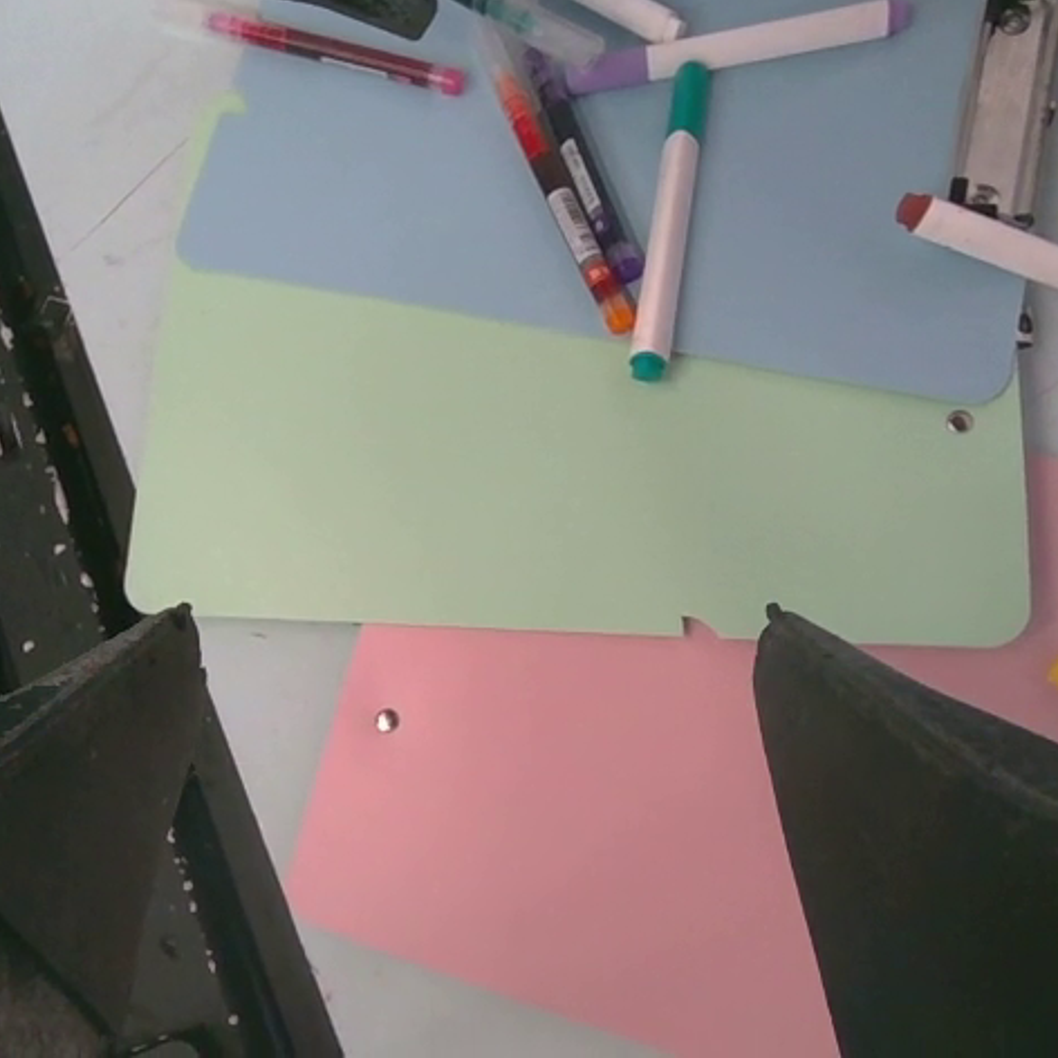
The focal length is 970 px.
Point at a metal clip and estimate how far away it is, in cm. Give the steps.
Location: (1014, 66)
Edges: (967, 92), (1055, 110)
Span in pixels = sqrt((1055 - 967)^2 + (110 - 92)^2) = 90 px
Actual span ≈ 2.9 cm
Depth = focal length * actual span / span in pixels = 970 * 2.9 / 90 = 31.3 cm
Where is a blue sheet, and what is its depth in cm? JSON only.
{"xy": [362, 193], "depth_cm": 37.4}
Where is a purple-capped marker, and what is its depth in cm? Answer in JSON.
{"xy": [850, 25], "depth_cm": 34.5}
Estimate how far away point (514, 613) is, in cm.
33.1
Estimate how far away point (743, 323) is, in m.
0.335
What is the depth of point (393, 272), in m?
0.365
